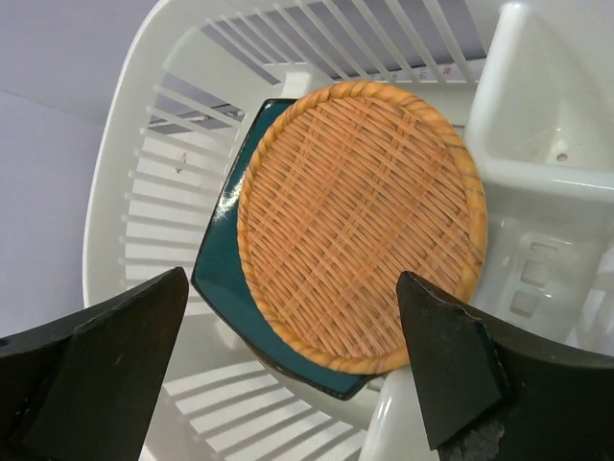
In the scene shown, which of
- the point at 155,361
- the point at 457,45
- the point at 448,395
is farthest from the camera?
the point at 457,45

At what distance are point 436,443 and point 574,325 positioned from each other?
17.9cm

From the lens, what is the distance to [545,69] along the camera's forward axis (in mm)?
205

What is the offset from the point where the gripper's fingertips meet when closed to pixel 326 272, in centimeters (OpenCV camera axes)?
(1.8, 0.6, 8.6)

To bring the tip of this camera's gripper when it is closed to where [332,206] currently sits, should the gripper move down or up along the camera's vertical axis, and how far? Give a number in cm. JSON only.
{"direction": "up", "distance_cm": 3.5}

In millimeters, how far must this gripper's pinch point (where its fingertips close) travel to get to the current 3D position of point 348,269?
83

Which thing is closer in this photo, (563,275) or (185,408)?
(563,275)

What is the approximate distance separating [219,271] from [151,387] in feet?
0.62

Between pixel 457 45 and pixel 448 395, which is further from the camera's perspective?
pixel 457 45

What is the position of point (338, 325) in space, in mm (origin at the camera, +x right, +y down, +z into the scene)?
(19, 54, 228)

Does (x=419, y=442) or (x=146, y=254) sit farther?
(x=146, y=254)

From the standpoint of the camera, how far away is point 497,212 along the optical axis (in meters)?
0.23

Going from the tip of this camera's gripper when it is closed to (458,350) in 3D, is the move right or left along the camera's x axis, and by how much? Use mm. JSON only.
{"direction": "right", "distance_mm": 44}

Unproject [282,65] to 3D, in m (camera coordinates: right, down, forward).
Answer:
(-0.023, -0.161, 0.353)

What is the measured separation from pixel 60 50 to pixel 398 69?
40.9 centimetres

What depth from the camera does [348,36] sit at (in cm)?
27.1

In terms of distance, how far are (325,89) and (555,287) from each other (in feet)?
0.63

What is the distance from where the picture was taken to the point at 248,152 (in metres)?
0.30

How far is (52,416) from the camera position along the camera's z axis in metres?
0.07

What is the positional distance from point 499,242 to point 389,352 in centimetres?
10.5

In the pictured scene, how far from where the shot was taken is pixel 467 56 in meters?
0.24

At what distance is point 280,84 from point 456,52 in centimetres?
20.4

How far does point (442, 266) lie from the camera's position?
0.621ft

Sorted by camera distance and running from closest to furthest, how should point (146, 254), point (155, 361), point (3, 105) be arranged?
point (155, 361) → point (146, 254) → point (3, 105)

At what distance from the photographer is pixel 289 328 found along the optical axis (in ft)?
0.83

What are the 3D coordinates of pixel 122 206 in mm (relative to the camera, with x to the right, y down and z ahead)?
(-183, -30, 369)

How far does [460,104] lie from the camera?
11.41 inches
